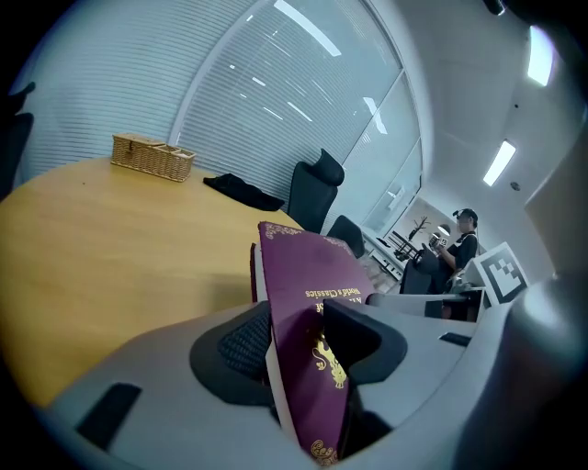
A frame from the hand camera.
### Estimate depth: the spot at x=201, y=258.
Somewhere near 0.213 m.

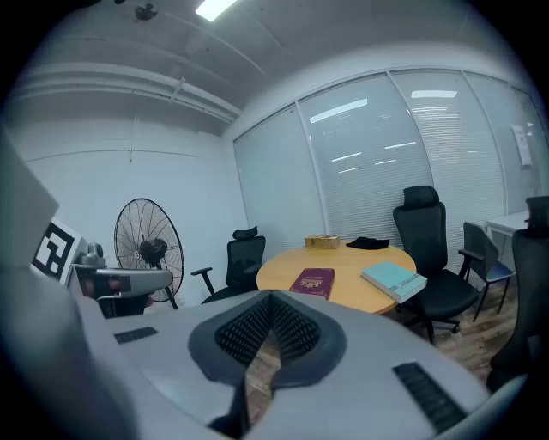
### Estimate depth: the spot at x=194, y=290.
Somewhere near 1.206 m.

